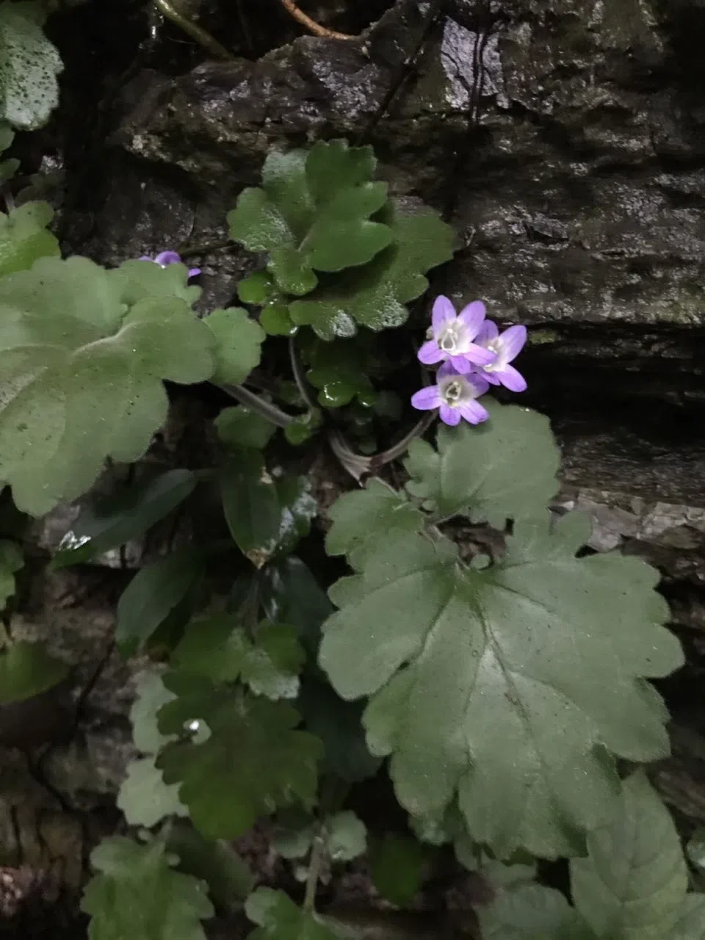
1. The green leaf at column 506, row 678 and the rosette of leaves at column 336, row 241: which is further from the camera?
The rosette of leaves.
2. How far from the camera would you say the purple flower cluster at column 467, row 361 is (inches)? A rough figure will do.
Approx. 8 in.
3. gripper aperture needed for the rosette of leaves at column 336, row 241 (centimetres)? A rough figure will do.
Approx. 5 cm.
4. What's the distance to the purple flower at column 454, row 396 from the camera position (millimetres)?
Approx. 199 mm.
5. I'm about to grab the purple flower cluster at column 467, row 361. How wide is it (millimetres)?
Approx. 28 mm.
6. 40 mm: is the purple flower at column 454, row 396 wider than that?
No.
